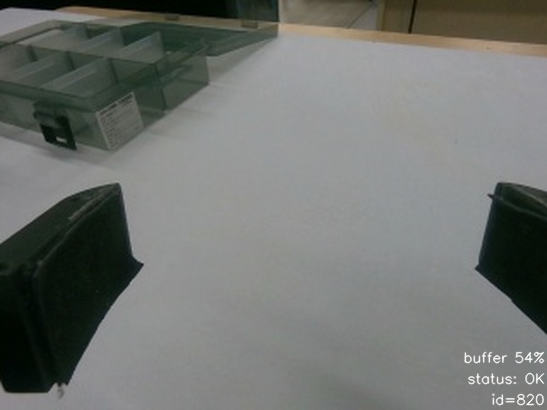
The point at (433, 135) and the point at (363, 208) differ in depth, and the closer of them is the point at (363, 208).
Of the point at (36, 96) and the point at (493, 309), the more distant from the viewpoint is the point at (36, 96).
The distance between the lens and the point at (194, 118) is 11.8 in.
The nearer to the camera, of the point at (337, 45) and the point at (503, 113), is the point at (503, 113).
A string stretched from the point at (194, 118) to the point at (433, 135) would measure 7.1 in.
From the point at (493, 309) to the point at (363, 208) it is 3.1 in.
